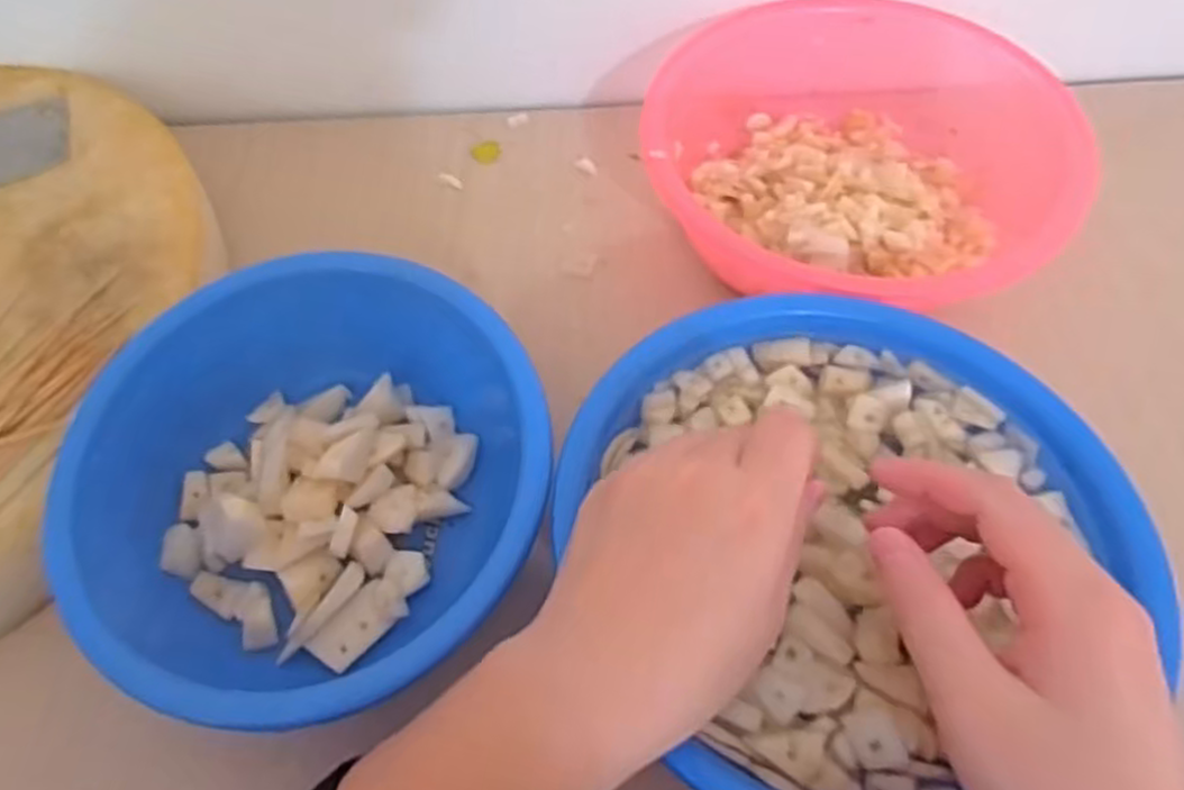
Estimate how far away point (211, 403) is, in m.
0.36
